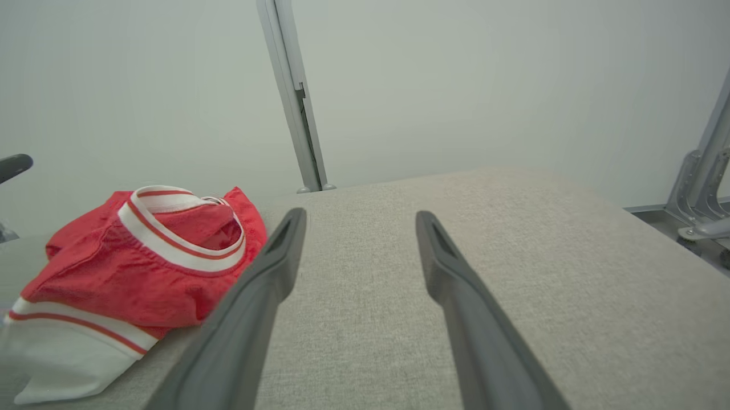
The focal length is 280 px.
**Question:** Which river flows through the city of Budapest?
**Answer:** The Danube

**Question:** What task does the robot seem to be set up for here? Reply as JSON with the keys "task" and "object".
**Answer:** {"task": "handling or folding clothing", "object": "garment"}

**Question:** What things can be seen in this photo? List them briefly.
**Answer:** Red and white garment, gripper fingers, table, metal frame posts, pale wall

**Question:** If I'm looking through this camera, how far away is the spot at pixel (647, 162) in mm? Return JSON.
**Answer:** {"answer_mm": 709}

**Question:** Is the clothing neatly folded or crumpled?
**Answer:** Crumpled

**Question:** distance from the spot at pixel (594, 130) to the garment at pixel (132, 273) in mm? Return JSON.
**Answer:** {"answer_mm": 907}

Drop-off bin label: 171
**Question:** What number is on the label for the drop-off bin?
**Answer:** The drop-off bin is labelled 171.

